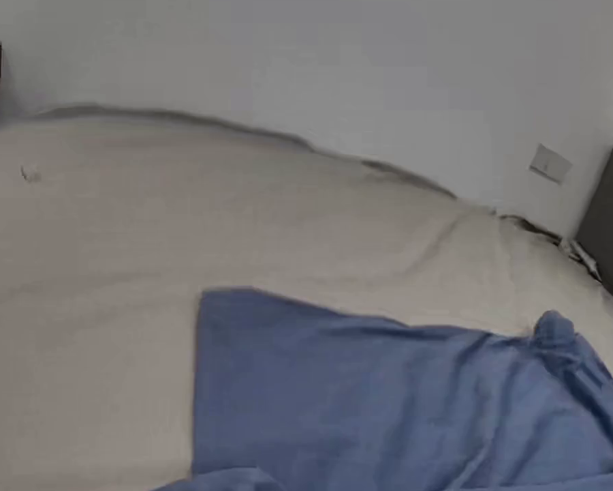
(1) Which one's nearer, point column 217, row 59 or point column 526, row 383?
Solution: point column 526, row 383
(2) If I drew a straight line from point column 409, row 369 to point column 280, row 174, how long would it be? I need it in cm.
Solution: 60.6
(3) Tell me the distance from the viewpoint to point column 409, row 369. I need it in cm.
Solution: 38.3
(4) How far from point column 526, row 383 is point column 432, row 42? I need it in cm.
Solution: 109.5
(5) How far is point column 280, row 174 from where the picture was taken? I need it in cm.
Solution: 89.2
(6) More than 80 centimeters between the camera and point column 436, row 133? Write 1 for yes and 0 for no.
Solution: 1
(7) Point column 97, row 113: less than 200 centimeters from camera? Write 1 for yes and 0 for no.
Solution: 1
